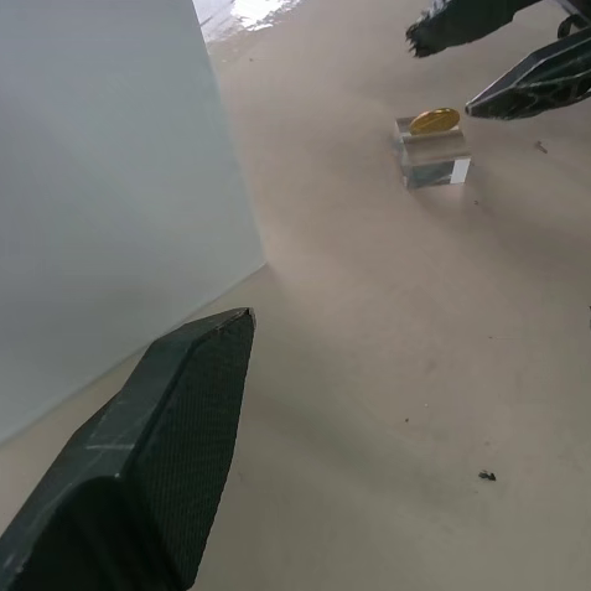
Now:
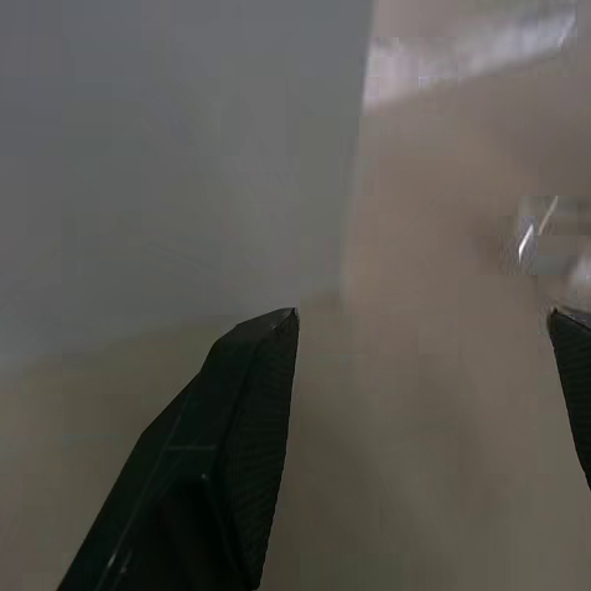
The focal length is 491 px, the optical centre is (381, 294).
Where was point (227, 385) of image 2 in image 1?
on the gripper
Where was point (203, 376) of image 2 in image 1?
on the gripper
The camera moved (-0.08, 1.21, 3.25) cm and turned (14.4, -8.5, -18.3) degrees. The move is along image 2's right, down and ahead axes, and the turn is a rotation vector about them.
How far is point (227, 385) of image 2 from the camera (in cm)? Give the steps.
In image 1: it moves with the camera, so can't triangulate
Depth by eye ≈ 6.8 cm
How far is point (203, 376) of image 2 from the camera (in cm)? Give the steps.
In image 1: it moves with the camera, so can't triangulate
Depth by eye ≈ 6.9 cm
